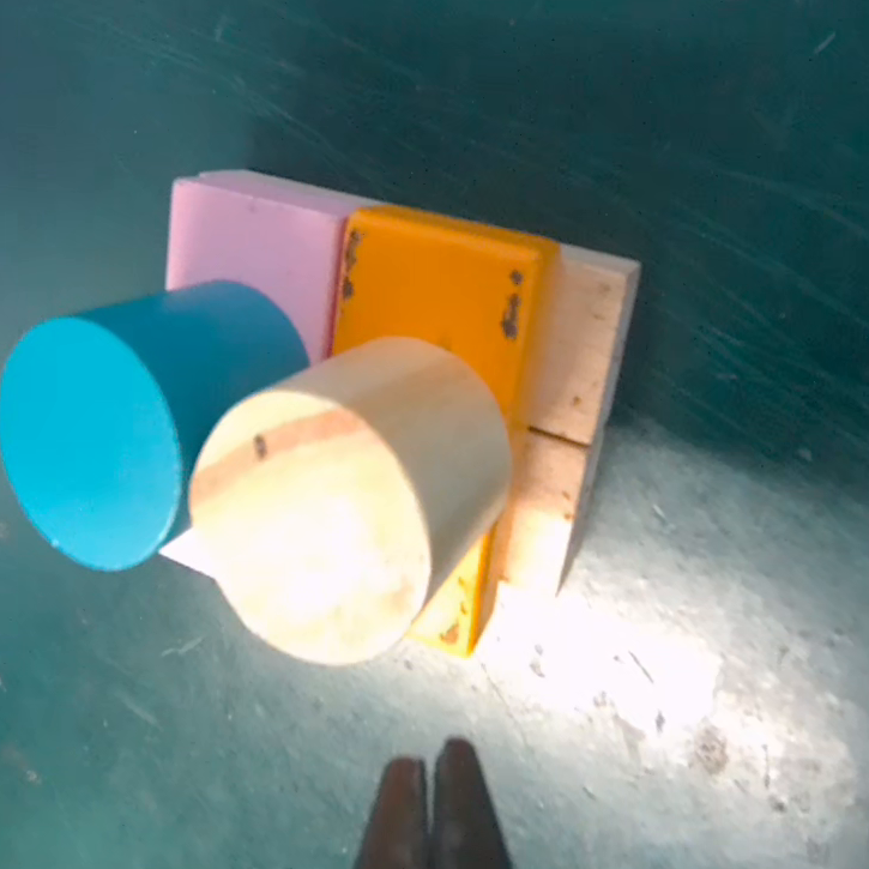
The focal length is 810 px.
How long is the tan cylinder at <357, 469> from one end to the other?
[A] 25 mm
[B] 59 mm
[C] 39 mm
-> [C] 39 mm
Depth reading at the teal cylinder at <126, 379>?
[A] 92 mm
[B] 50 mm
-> [A] 92 mm
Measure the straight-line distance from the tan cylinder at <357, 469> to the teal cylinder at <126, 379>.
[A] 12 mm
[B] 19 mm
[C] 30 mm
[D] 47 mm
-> [C] 30 mm
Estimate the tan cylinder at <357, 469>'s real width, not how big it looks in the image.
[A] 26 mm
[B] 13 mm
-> [A] 26 mm
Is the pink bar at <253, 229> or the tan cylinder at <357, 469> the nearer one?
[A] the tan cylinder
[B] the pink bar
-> [A] the tan cylinder
